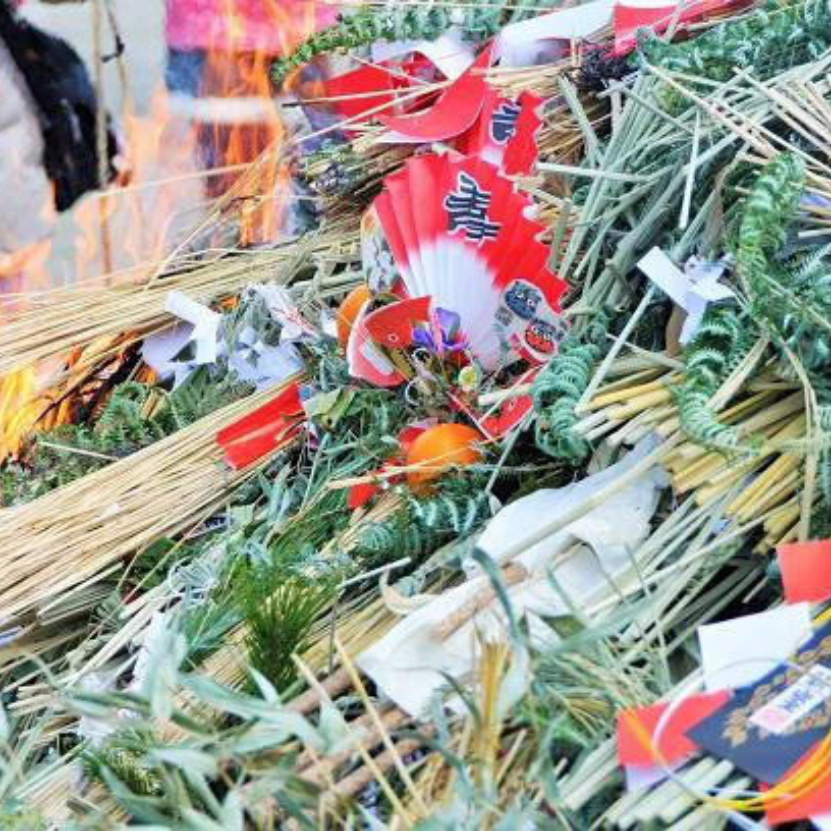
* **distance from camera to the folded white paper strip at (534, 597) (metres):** 1.64
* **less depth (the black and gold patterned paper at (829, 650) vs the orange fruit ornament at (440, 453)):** black and gold patterned paper
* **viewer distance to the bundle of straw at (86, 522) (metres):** 1.97
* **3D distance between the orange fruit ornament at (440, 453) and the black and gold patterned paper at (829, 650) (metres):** 0.41
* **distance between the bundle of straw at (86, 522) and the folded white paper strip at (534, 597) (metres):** 0.50
